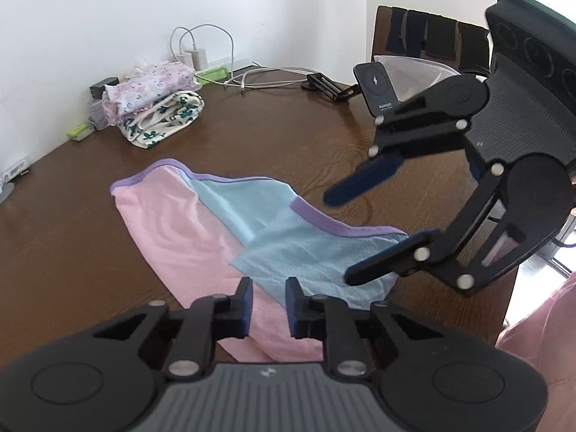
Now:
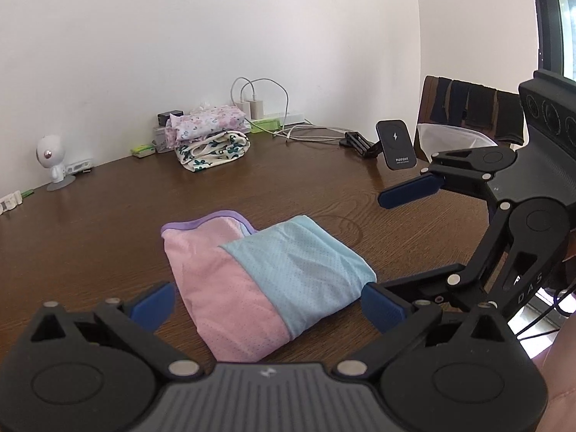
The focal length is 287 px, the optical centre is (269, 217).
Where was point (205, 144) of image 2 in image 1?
[153, 113]
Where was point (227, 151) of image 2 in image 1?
[179, 116]
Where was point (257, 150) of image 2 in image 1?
[209, 105]
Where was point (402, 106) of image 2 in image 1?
[352, 36]
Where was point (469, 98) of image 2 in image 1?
[428, 28]
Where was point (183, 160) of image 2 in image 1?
[131, 136]
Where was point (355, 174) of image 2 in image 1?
[334, 124]
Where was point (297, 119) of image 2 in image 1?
[244, 63]
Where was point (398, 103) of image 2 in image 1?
[347, 34]
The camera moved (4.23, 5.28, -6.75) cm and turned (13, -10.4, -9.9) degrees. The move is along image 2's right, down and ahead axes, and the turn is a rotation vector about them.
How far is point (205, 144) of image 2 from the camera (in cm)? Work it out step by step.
In image 1: (153, 113)
Lens distortion: too large to triangulate
Depth by eye ≈ 57.6 cm
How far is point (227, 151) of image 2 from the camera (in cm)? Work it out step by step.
In image 1: (179, 116)
Lens distortion: too large to triangulate
Depth by eye ≈ 57.5 cm
